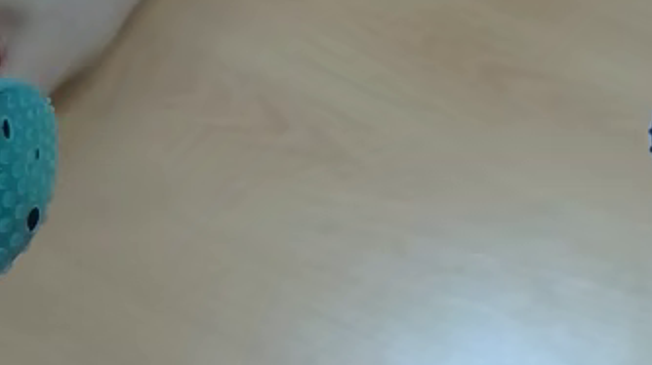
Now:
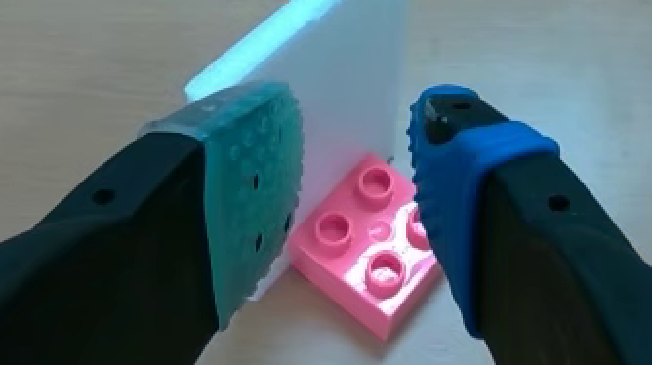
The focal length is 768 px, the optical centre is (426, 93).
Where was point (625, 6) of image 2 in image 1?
out of view
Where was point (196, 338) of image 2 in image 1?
on the gripper
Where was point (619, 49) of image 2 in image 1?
out of view
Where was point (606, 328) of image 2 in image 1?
on the gripper
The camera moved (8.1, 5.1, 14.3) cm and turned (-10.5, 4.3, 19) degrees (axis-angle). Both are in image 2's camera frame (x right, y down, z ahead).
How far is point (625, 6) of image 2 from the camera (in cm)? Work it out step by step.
In image 1: out of view, so can't triangulate
Depth ≈ 25.8 cm
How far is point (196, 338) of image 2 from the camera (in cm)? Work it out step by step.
In image 1: it moves with the camera, so can't triangulate
Depth ≈ 9.4 cm
